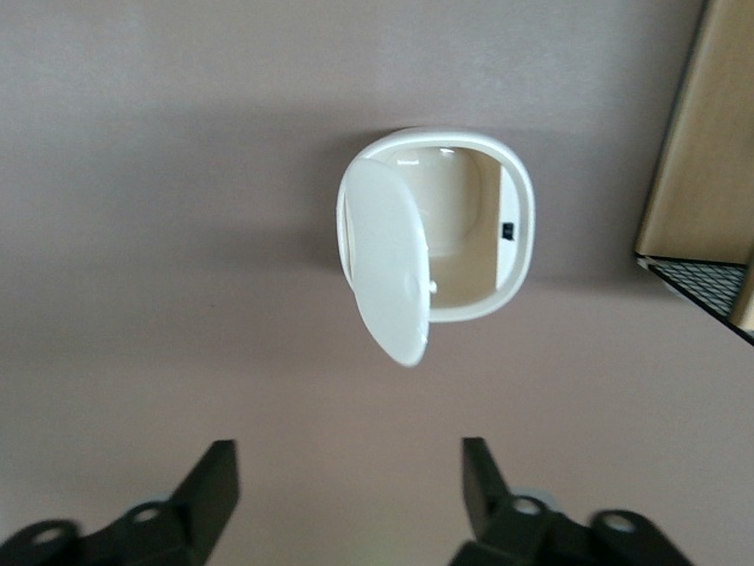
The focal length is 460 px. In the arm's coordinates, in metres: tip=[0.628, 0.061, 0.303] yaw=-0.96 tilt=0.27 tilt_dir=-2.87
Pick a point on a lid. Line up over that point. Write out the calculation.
Lid: at (388, 263)
Where the gripper would land: (384, 300)
Gap right in the image: about 0.002 m
Gap up in the image: about 0.023 m
Image right, in the arm's axes = (cos(yaw), sin(yaw)) = (cos(-0.96), sin(-0.96)) = (0.574, -0.819)
Image up, in the arm's axes = (-sin(yaw), cos(yaw)) = (0.819, 0.574)
Move = gap right * image right + gap up * image up = 0.002 * (0.574, -0.819) + 0.023 * (0.819, 0.574) = (0.020, 0.012) m
New position = tip + move = (0.628, 0.061) + (0.020, 0.012) = (0.648, 0.073) m
Length of the move = sqrt(0.020^2 + 0.012^2) = 0.023 m
Lined up before the move (within 0.02 m)? 0.023 >= 0.02, so no
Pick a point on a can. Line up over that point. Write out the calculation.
Can: at (454, 230)
Where the gripper would land: (384, 300)
Gap right in the image: about 0.050 m
Gap up in the image: about -0.009 m (measured parallel to the ground, though from here the point appears above the landing spot)
Image right, in the arm's axes = (cos(yaw), sin(yaw)) = (cos(-0.96), sin(-0.96)) = (0.574, -0.819)
Image up, in the arm's axes = (-sin(yaw), cos(yaw)) = (0.819, 0.574)
Move = gap right * image right + gap up * image up = 0.050 * (0.574, -0.819) + (-0.009) * (0.819, 0.574) = (0.021, -0.046) m
New position = tip + move = (0.628, 0.061) + (0.021, -0.046) = (0.649, 0.015) m
Length of the move = sqrt(0.021^2 + (-0.046)^2) = 0.051 m
Lined up before the move (within 0.02 m)? 0.051 >= 0.02, so no
